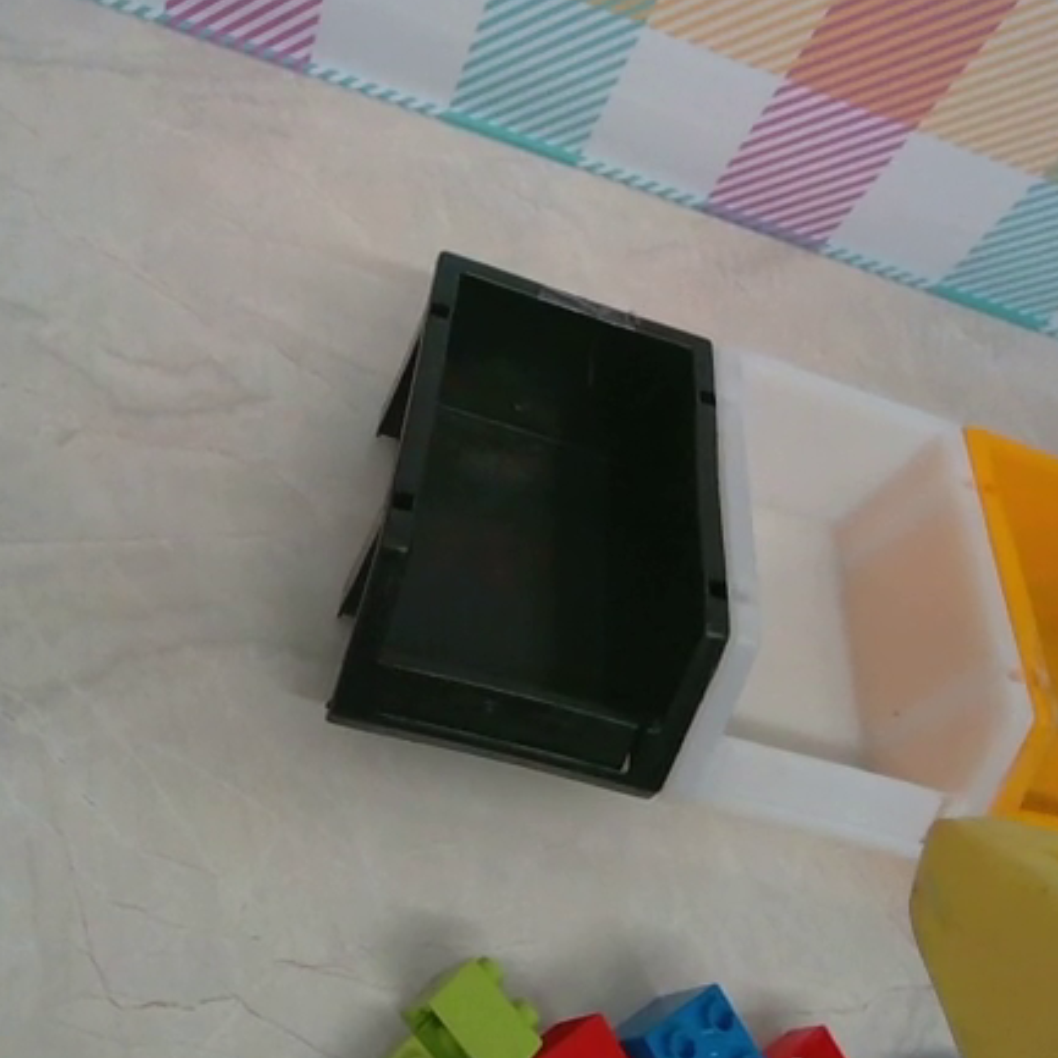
How wide do my fingers need to spread to hold the black bin? Answer in a sentence.
Answer:
That'd be about 0.119 metres.
Which one is more distant from the lens: the lime green lego brick at 480,1032 or the black bin? Tell me briefly.
Answer:
Looks like the black bin.
how far apart the lime green lego brick at 480,1032 and the black bin at 533,594
Answer in a sentence.
Answer:
They're about 0.171 metres apart.
